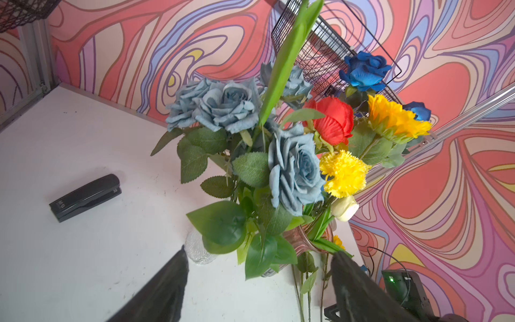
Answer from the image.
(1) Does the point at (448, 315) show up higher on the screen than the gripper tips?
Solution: no
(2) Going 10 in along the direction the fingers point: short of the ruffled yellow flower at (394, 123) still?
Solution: no
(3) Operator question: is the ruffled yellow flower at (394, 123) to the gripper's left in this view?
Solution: no
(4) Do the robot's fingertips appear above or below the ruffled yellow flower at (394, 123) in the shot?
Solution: below
